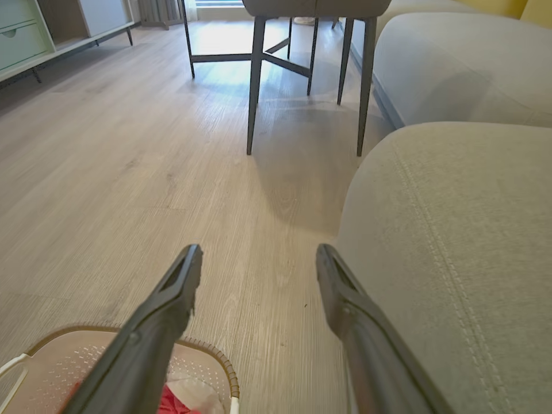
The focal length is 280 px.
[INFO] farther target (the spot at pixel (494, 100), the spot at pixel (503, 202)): spot at pixel (494, 100)
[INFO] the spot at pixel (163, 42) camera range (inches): 93
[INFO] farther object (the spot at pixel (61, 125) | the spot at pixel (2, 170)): spot at pixel (61, 125)
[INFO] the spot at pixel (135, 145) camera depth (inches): 42
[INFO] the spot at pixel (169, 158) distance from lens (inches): 39
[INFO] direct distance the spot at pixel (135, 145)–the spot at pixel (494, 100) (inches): 43
